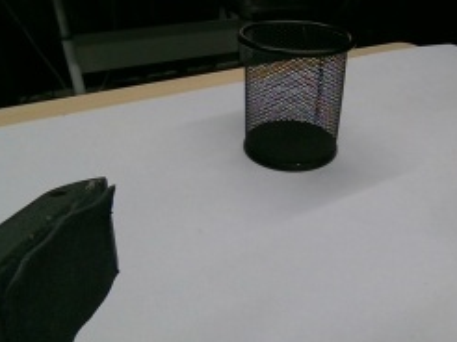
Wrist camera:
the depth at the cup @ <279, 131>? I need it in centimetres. 31.2 cm.
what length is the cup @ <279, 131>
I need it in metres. I'd put the cup @ <279, 131> at 0.127 m.
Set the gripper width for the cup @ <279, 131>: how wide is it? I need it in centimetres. Roughly 7.5 cm.
